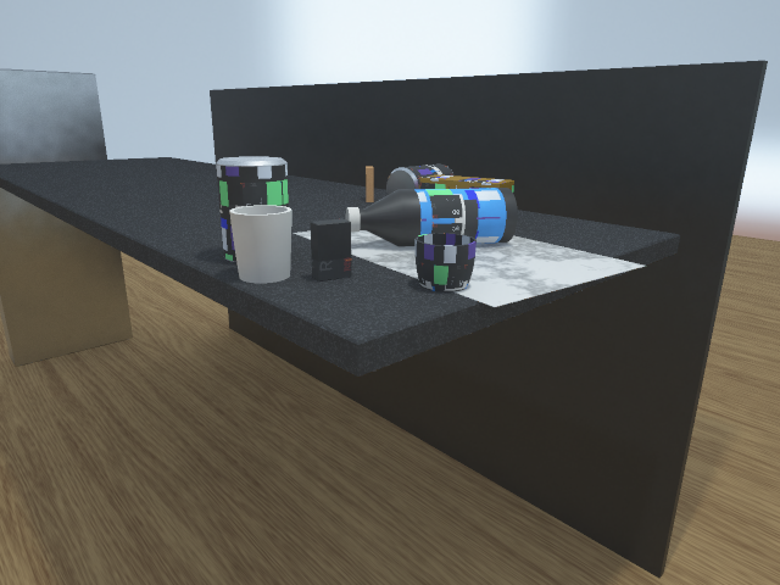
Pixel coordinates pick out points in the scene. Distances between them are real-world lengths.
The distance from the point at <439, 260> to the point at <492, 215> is 20 cm.
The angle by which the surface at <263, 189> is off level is 90 degrees.
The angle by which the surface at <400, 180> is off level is 90 degrees.
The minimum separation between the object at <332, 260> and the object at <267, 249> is 2 cm.
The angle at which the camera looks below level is 18 degrees.
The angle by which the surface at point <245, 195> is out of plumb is 0 degrees.
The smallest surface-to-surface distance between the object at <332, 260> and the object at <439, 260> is 7 cm.
